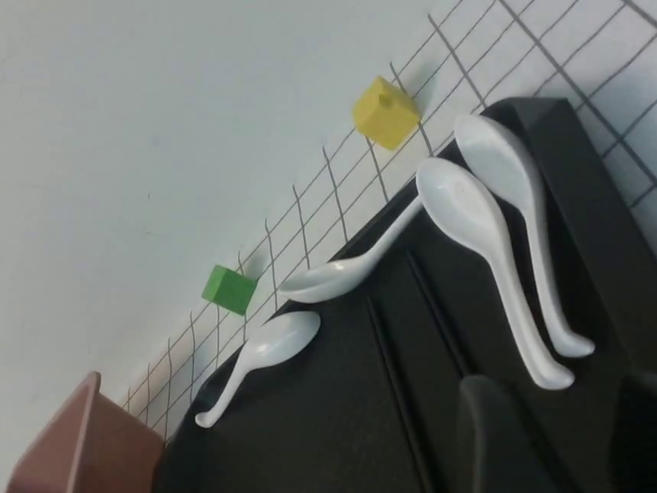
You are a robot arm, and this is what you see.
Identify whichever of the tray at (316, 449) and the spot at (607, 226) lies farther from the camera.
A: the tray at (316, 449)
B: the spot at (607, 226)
A

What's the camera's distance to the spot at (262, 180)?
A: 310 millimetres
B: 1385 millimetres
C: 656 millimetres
C

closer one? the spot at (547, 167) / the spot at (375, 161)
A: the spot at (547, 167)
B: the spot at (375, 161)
A

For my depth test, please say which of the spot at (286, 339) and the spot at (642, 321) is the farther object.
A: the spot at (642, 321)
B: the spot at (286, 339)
B

